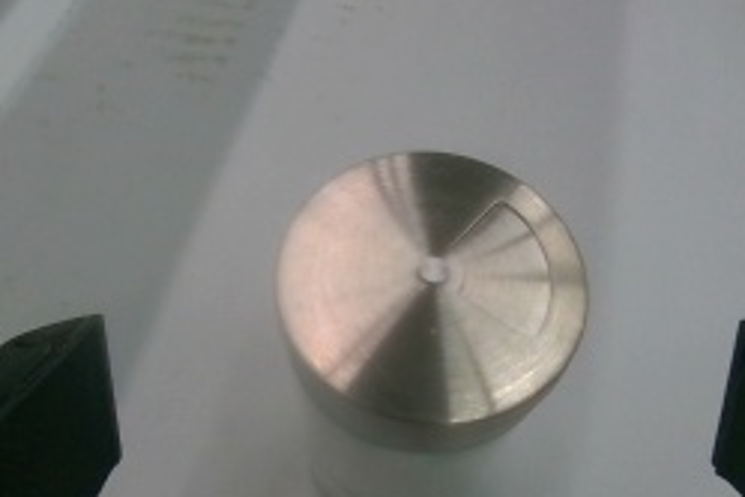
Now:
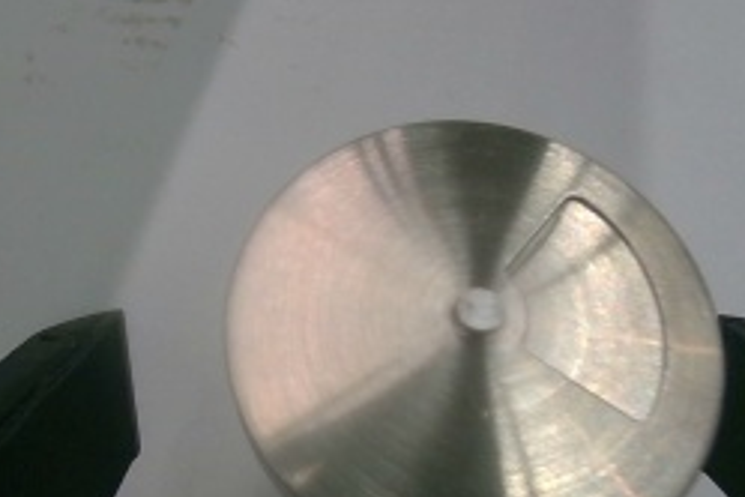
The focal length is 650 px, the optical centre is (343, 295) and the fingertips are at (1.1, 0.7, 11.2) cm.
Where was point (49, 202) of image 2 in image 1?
[116, 207]
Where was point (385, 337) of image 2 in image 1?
[374, 286]
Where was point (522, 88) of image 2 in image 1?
[516, 111]
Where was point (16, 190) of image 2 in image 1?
[89, 197]
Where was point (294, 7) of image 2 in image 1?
[322, 47]
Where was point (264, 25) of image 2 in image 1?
[296, 63]
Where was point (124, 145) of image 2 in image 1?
[177, 162]
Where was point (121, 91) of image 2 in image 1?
[175, 117]
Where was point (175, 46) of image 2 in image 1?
[220, 80]
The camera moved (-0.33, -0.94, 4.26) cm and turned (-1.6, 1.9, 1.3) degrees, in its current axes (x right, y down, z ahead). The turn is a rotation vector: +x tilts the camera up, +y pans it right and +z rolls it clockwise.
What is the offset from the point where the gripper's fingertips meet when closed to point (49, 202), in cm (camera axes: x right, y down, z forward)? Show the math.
In image 1: (116, 207)
Lens distortion: small
With the camera's turn undone = (116, 207) rotated by (1.6, -1.9, -1.3) degrees = (88, 193)
Parallax in x = 88 - 49 = 39 px
Pixels from centre = 88 - 343 = -255 px
Depth = (focal length * move right - pixels from centre * move ahead) / parallax = (650 * (-0.33) - (-255) * 4.26) / 39 = (-214.5 - (-1086.3)) / 39 = 871.8 / 39 = 22.4 cm
Right of the camera = (x - centre x) * depth / focal length = (49 - 343) * 22.4 / 650 = -10.1 cm
Down from the camera = (y - centre y) * depth / focal length = (202 - 295) * 22.4 / 650 = -3.2 cm
Offset = (right, down, depth) - fingertips = (-10.1, -3.2, 22.4) - (1.1, 0.7, 11.2) = (-11.2, -3.9, 11.2) cm
Would the fingertips close on that exact spot? no
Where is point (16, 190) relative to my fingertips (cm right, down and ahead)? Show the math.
In image 1: (89, 197)
Lens distortion: small
With the camera's turn undone = (89, 197) rotated by (1.6, -1.9, -1.3) degrees = (60, 183)
Parallax in x = 60 - 16 = 44 px
Pixels from centre = 60 - 343 = -283 px
Depth = (focal length * move right - pixels from centre * move ahead) / parallax = (650 * (-0.33) - (-283) * 4.26) / 44 = (-214.5 - (-1205.58)) / 44 = 991.08 / 44 = 22.5 cm
Right of the camera = (x - centre x) * depth / focal length = (16 - 343) * 22.5 / 650 = -11.3 cm
Down from the camera = (y - centre y) * depth / focal length = (190 - 295) * 22.5 / 650 = -3.6 cm
Offset = (right, down, depth) - fingertips = (-11.3, -3.6, 22.5) - (1.1, 0.7, 11.2) = (-12.4, -4.3, 11.3) cm
Would the fingertips close on that exact spot? no
